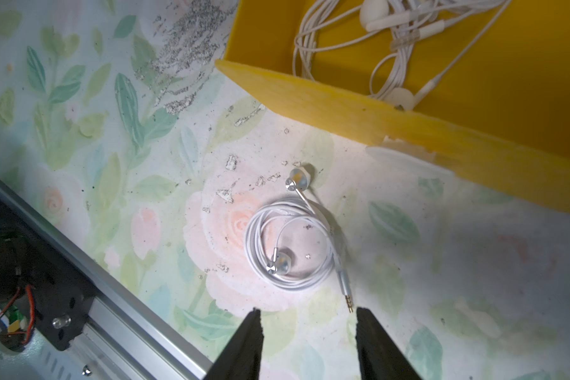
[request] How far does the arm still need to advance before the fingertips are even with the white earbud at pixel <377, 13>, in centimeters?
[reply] 8.8
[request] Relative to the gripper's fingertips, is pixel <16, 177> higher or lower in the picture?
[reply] higher
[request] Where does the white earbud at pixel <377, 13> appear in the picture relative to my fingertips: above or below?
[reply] above
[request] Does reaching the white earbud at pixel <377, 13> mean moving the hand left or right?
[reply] right
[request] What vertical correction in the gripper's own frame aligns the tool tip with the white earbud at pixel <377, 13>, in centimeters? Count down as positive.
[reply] -12.0
